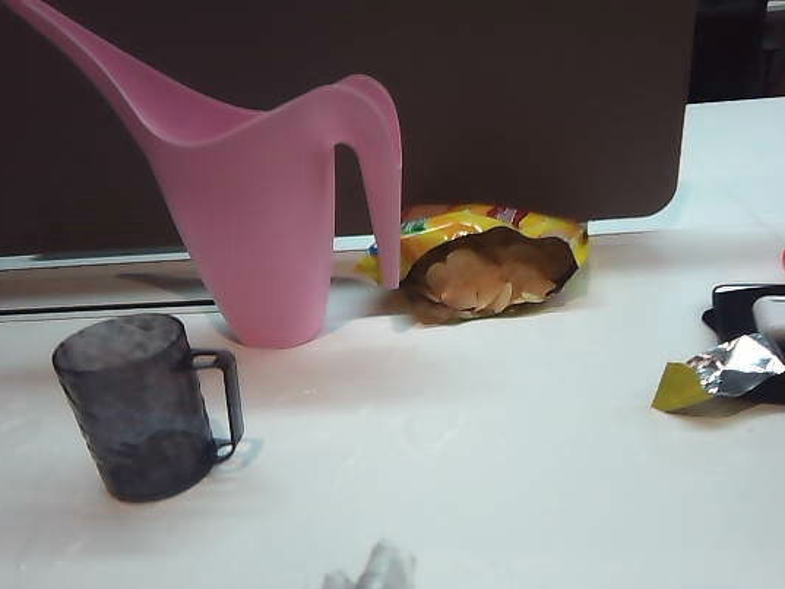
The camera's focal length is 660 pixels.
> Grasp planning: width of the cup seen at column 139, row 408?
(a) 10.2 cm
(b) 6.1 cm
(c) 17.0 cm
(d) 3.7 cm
(a)
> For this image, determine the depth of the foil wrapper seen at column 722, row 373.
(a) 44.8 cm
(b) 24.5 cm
(a)
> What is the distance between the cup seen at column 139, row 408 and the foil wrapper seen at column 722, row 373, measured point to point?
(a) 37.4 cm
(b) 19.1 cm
(a)
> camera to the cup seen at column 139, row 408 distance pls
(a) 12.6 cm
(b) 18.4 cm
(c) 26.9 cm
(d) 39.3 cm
(d)
